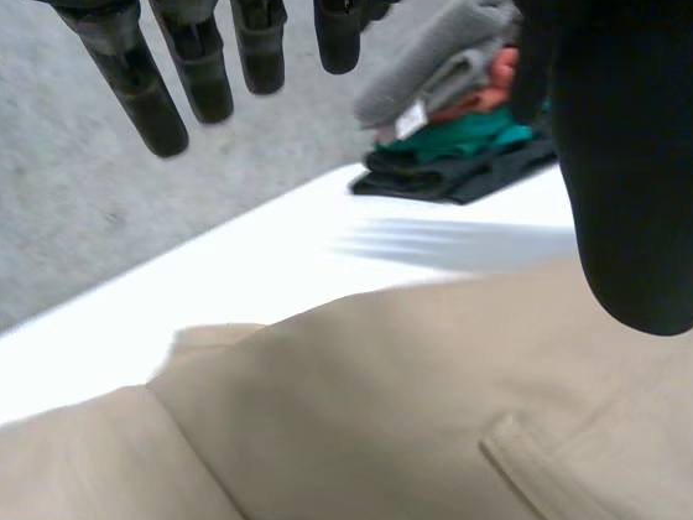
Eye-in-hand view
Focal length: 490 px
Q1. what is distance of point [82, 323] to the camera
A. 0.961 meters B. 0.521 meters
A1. B

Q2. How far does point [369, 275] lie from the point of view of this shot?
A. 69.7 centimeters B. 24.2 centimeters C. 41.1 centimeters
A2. C

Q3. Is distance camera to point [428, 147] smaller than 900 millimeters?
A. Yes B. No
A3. A

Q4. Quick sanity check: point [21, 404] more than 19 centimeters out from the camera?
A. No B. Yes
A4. B

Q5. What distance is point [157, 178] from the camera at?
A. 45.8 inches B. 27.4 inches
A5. B

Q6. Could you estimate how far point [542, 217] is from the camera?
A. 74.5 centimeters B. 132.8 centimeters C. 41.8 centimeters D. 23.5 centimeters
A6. C

